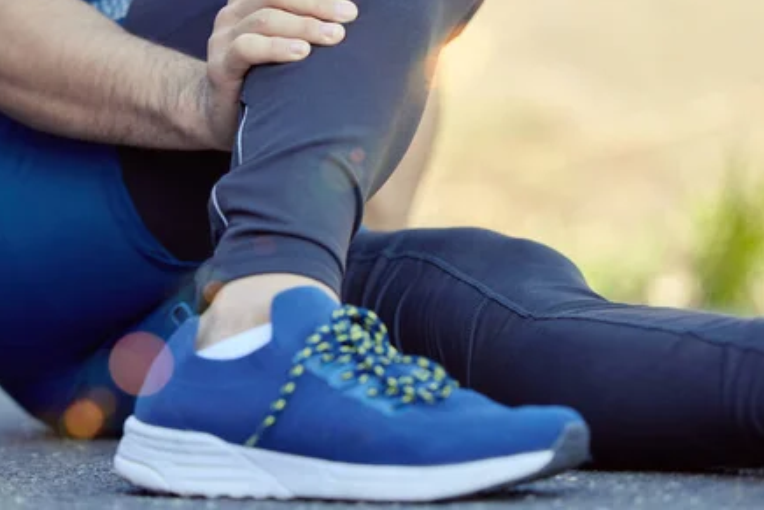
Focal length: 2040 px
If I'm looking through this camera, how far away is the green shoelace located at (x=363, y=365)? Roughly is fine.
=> 4 ft
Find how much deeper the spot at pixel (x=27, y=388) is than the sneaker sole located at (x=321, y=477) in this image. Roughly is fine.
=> 2 ft
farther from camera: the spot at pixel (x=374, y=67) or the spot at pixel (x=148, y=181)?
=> The spot at pixel (x=148, y=181)
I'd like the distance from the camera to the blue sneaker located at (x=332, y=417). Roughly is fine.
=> 4 ft
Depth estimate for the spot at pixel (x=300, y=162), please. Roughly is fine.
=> 4 ft
